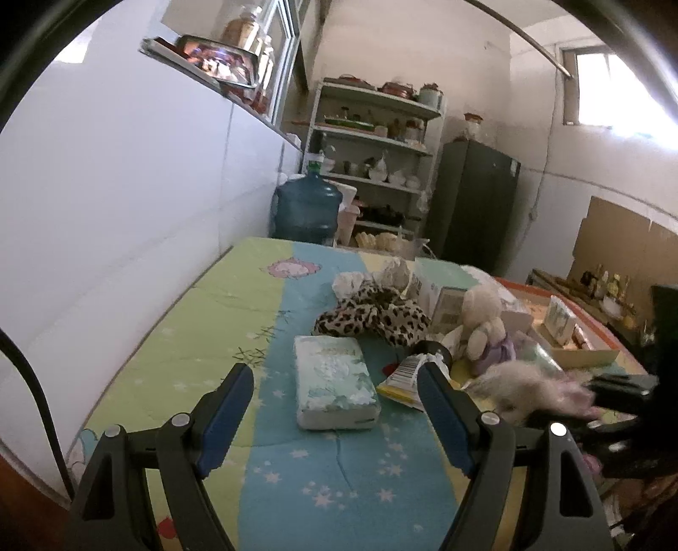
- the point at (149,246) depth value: 206 mm.
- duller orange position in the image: No duller orange visible.
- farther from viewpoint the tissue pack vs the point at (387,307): The point at (387,307).
